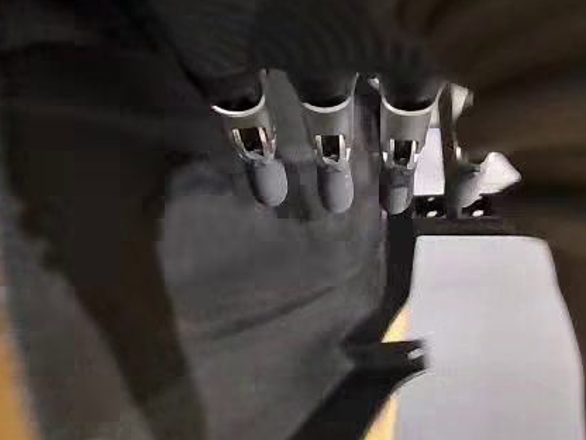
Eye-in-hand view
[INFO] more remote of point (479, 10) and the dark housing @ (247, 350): The dark housing @ (247, 350).
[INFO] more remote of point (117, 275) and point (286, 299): Point (286, 299).
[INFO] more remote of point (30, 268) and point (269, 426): Point (269, 426).
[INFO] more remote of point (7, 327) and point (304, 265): Point (304, 265).
